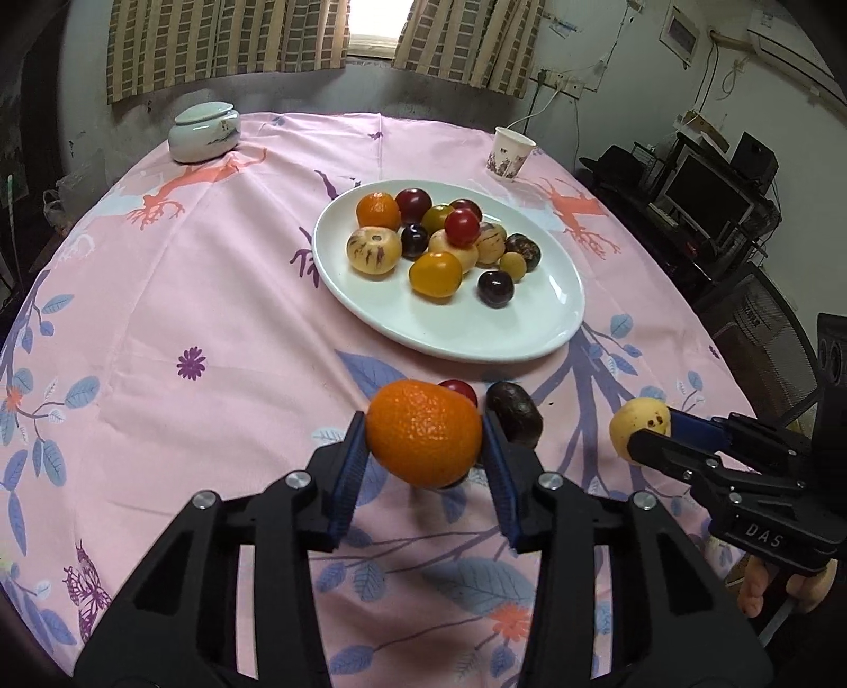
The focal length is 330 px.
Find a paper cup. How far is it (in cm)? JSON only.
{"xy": [509, 153], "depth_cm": 45.3}
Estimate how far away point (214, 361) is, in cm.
19.5
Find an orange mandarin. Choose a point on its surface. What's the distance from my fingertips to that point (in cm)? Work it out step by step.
Where the fingertips would meet: pixel (423, 420), depth ≈ 13.1 cm
Orange mandarin: pixel (423, 439), depth ≈ 9.9 cm
Forward = object depth - fingertip depth = 9.9 - 13.1 = -3.2 cm
Right of the fingertips ≈ 0.0 cm
Down from the fingertips ≈ -0.2 cm
Total distance = √(forward² + right² + down²) = √((-3.2)² + 0.0² + (-0.2)²) = 3.2 cm
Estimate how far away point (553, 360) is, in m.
0.266
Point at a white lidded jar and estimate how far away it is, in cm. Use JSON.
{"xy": [204, 132], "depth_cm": 34.9}
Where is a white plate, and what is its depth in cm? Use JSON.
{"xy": [519, 333], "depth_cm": 26.7}
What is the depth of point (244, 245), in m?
0.272
